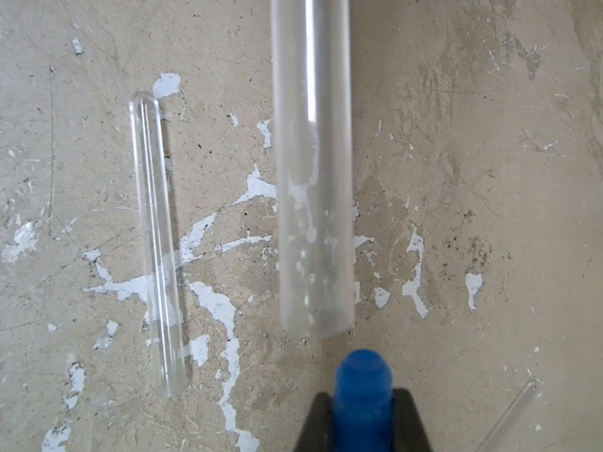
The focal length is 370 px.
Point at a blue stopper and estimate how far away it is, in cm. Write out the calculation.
Pixel: (363, 373)
Edge pixels: (333, 411), (391, 411)
Size in pixels = 391 − 333 = 58 px
Physical size ≈ 1.3 cm
Depth = focal length × physical size ÷ size in pixels = 370 × 1.3 ÷ 58 = 8.3 cm
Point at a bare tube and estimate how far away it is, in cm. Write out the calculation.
Pixel: (149, 163)
Edge pixels: (142, 92), (173, 394)
Size in pixels = √((173 − 142)² + (394 − 92)²) = 304 px
Physical size ≈ 15.4 cm
Depth = focal length × physical size ÷ size in pixels = 370 × 15.4 ÷ 304 = 18.7 cm
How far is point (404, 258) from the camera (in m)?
0.290
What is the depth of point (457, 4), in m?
0.328
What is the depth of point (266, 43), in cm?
23.9
